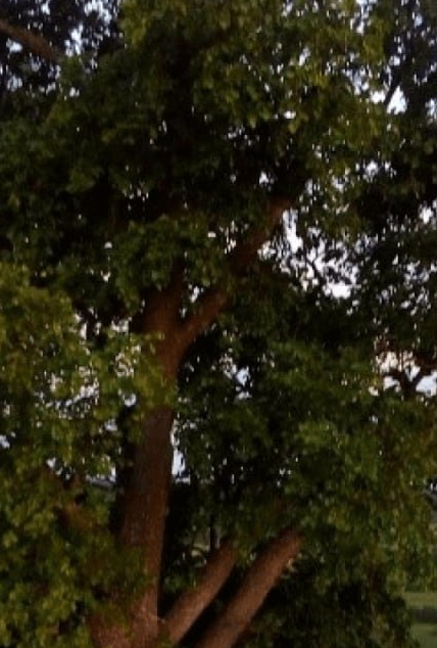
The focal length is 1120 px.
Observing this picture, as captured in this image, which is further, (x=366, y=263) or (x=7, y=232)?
(x=366, y=263)

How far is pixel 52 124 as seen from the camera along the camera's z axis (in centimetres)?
1224

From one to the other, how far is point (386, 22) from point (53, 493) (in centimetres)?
603

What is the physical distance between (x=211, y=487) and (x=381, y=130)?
15.1ft

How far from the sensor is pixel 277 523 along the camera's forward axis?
1250 centimetres

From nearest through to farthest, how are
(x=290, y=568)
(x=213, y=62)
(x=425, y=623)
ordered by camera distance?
(x=213, y=62) < (x=290, y=568) < (x=425, y=623)

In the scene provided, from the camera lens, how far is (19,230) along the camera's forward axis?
1253 cm

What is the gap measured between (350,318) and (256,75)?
393cm

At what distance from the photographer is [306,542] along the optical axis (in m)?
12.5

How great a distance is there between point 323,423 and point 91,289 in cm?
302

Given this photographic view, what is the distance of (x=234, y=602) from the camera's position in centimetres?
1386

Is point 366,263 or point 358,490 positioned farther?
point 366,263

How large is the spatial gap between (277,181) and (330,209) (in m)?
0.72

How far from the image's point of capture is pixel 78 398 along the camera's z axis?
10734 millimetres

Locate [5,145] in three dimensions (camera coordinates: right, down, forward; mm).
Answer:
(-2371, -1978, 12539)

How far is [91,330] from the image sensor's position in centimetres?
1326

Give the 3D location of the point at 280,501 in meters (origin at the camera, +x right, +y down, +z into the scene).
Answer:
(0.68, 1.94, 12.29)

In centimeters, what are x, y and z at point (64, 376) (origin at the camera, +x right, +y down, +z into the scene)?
(-145, 50, 1051)

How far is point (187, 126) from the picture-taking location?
12.1 m

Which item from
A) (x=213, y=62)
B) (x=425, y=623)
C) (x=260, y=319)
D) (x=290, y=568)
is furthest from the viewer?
(x=425, y=623)

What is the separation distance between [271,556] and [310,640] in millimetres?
2442

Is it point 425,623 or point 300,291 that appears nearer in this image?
point 300,291

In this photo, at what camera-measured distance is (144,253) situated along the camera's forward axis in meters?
12.3
